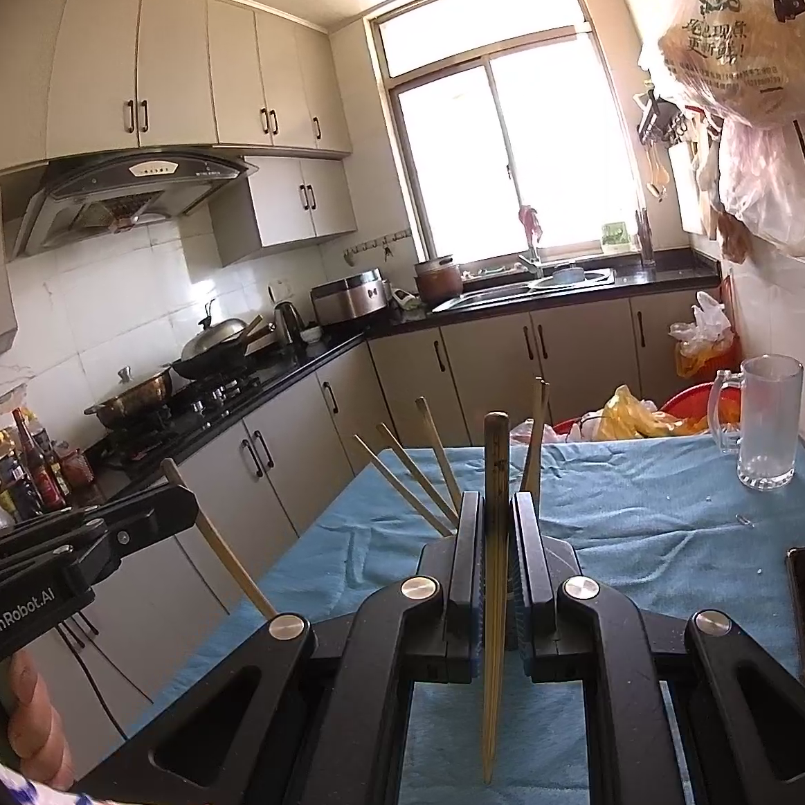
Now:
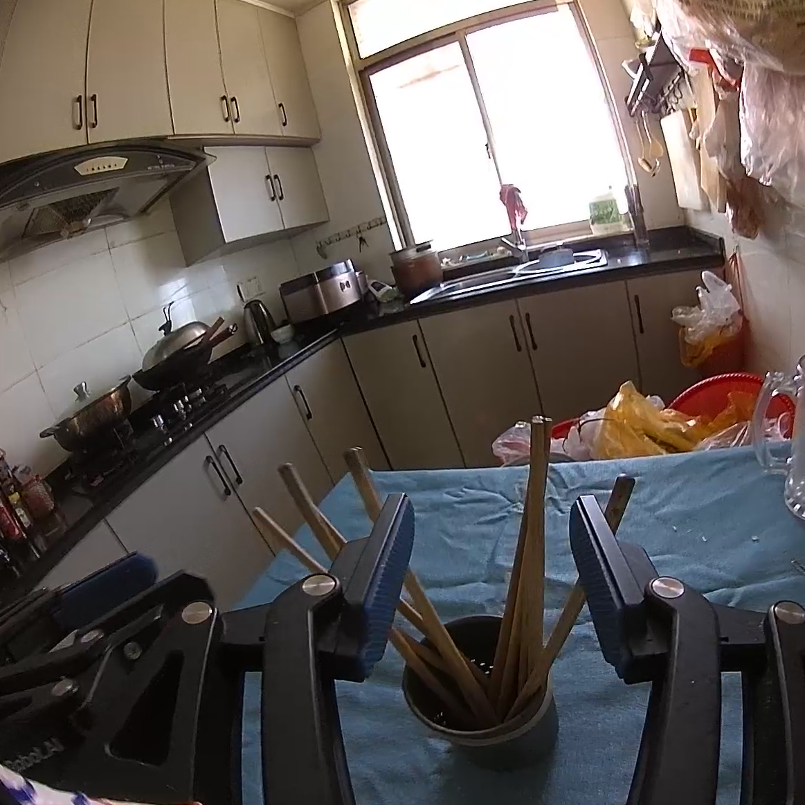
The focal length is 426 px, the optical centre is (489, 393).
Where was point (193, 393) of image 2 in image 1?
[229, 384]
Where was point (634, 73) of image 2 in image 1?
[644, 106]
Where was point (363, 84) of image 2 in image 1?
[393, 102]
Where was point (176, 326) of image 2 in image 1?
[215, 321]
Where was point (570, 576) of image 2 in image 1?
[562, 520]
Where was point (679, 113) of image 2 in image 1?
[684, 144]
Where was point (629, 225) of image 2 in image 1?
[637, 246]
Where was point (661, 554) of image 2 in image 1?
[633, 507]
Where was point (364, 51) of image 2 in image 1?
[394, 70]
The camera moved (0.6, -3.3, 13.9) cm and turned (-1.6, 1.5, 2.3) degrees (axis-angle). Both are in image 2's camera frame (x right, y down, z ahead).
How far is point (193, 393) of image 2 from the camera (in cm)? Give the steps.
Match in image 1: (229, 384)
Lens distortion: too large to triangulate
Depth ≈ 115.2 cm
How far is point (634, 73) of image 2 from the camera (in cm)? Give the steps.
Match in image 1: (644, 106)
Lens distortion: too large to triangulate
Depth ≈ 103.6 cm
